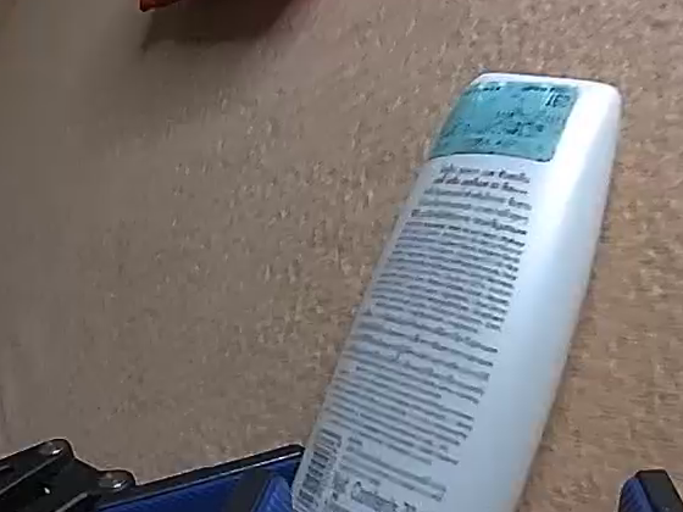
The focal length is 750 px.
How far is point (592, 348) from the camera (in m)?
0.147
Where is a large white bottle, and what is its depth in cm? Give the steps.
Location: (423, 439)
Edges: (335, 371), (536, 446)
Size in pixels = sqrt((536 - 335)^2 + (446 - 371)^2) = 215 px
True size: about 4.1 cm
Distance = focal length * true size / size in pixels = 750 * 4.1 / 215 = 14.3 cm
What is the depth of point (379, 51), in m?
0.205
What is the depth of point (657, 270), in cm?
14.4
